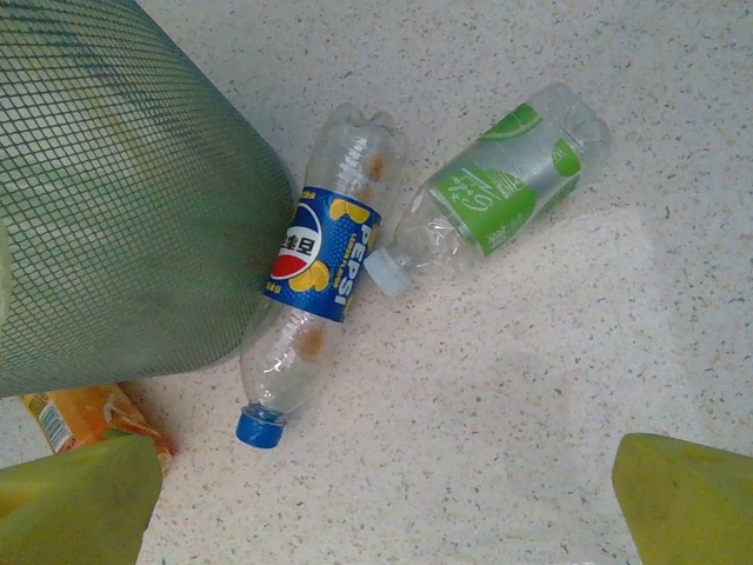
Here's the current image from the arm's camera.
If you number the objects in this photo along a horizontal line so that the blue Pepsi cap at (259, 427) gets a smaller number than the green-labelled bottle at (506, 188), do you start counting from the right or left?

left

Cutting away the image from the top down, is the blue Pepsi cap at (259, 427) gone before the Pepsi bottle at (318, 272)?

no

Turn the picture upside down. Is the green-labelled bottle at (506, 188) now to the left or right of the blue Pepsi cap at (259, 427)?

left

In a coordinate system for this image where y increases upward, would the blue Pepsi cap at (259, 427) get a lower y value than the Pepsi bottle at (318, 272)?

yes

